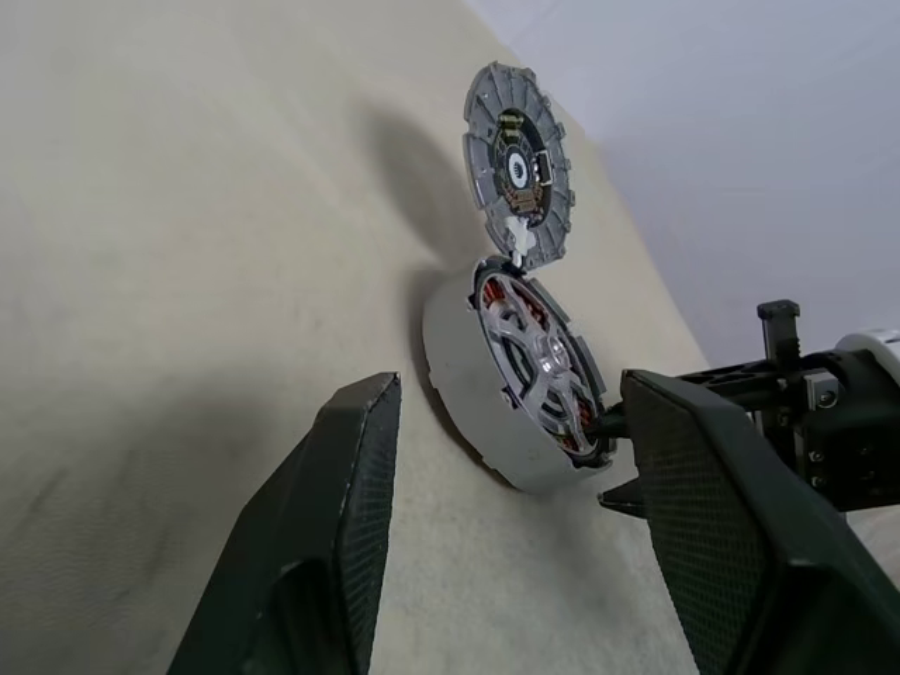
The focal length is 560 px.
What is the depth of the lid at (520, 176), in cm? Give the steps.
Actual size ≈ 7.4 cm
Edge pixels: (502, 65), (535, 266)
Apparent size = √((535 - 502)² + (266 - 65)²) = 204 px
Distance = focal length × actual size / apparent size = 560 × 7.4 / 204 = 20.3 cm
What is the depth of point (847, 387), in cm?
19.0
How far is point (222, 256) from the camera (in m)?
0.13
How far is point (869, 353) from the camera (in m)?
0.20
